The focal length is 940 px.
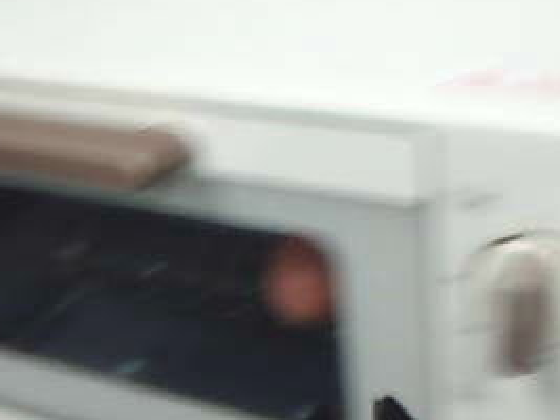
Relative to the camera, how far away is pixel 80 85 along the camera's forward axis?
31.2cm

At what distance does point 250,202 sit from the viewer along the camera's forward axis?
302mm

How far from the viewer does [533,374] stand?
27.5 centimetres

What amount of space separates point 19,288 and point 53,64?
0.22 meters

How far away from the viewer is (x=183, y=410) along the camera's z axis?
1.235 feet

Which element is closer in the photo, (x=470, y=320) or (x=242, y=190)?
(x=470, y=320)

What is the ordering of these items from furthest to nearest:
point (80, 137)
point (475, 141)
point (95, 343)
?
point (95, 343) > point (80, 137) > point (475, 141)

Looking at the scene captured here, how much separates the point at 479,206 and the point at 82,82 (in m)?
0.14

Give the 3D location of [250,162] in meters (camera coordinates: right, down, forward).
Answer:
(-0.009, -0.015, 0.293)

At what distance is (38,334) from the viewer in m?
0.51

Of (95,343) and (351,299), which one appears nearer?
(351,299)

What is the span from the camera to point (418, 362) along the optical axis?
0.984 ft

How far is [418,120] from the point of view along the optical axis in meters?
0.26

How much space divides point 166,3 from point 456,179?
0.526 feet

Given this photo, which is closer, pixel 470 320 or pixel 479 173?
pixel 479 173

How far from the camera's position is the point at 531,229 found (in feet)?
0.83

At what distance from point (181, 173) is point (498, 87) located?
10.7 centimetres

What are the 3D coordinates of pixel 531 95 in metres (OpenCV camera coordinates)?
(0.069, -0.031, 0.254)

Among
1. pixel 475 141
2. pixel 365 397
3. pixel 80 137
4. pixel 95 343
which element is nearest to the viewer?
pixel 475 141

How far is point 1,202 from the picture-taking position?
0.50 metres

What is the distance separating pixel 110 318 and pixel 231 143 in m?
0.25

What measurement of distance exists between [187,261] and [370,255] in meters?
0.24

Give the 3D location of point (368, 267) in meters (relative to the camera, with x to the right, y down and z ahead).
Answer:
(0.027, 0.018, 0.292)
